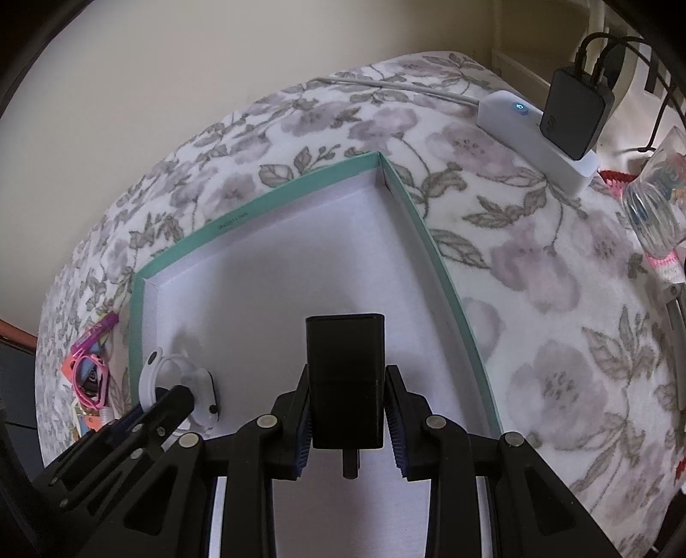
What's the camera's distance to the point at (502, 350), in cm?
12.9
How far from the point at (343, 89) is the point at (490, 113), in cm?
18.1
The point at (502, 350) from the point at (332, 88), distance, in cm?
33.5
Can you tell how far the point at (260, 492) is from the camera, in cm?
4.9
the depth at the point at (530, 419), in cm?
11.2
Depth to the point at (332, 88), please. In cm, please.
25.0
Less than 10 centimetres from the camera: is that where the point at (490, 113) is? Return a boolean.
False
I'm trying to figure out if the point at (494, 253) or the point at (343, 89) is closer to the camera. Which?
point at (494, 253)
